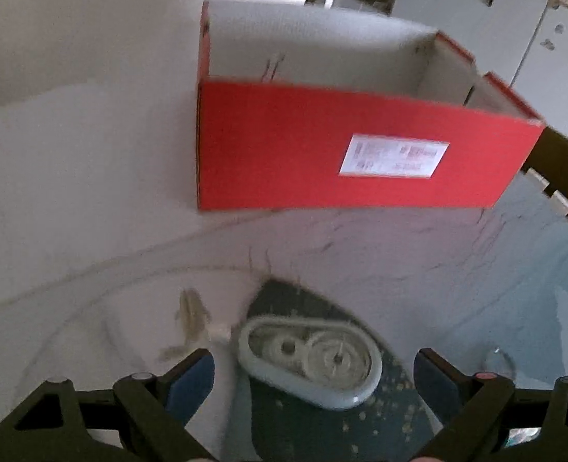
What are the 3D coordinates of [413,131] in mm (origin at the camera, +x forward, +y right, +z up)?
(243, 86, 68)

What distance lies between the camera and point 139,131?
339mm

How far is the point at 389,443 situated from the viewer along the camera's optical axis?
17.8 cm

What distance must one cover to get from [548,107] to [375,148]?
70.31 inches

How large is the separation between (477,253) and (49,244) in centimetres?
32.9

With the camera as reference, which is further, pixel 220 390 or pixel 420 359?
pixel 220 390

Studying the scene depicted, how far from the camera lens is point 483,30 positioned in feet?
5.349

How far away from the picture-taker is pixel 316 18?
364 mm

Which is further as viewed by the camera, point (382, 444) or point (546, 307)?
point (546, 307)

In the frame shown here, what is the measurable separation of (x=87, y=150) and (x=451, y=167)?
1.014 feet

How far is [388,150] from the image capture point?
0.255 m

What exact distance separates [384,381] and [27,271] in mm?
242

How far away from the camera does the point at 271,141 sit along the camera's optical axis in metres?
0.235

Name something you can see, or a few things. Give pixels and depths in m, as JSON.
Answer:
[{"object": "pale blue oval tape dispenser", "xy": [309, 367], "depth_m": 0.191}, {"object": "worktop", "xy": [61, 207], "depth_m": 0.263}]

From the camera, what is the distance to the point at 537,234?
31.8 centimetres

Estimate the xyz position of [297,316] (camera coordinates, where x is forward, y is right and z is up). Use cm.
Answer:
(22.7, 0.8, -5.1)

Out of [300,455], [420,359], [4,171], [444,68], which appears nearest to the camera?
[420,359]

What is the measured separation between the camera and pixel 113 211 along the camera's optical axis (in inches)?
10.52
